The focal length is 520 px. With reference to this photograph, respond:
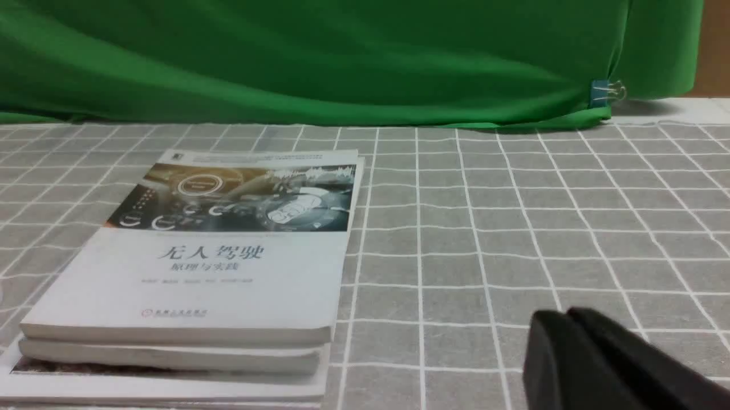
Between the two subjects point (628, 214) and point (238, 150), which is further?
point (238, 150)

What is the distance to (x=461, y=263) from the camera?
1.303ft

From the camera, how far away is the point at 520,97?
62.0 cm

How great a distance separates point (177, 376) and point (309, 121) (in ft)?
1.308

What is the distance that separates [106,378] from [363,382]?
149 millimetres

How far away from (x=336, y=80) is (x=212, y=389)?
0.423m

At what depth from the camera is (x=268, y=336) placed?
295 millimetres

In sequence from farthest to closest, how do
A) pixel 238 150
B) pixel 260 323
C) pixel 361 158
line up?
pixel 238 150, pixel 361 158, pixel 260 323

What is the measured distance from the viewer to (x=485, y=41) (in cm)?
58.9

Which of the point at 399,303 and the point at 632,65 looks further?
the point at 632,65

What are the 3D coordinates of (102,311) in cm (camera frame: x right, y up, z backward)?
(-16.3, -5.8, -31.0)

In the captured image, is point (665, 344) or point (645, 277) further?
point (645, 277)

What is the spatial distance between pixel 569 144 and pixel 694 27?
18.9 centimetres

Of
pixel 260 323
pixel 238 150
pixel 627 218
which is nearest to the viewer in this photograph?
pixel 260 323

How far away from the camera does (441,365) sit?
311mm

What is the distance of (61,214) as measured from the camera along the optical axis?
0.480 m

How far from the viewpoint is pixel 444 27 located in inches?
22.92

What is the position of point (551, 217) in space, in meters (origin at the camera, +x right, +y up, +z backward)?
(0.152, -0.003, -0.448)

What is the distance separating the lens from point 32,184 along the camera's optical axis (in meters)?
0.531

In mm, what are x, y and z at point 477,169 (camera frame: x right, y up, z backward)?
(103, 46, -529)

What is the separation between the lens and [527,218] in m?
0.449

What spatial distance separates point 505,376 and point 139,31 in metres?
0.560

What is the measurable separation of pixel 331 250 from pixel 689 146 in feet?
1.412
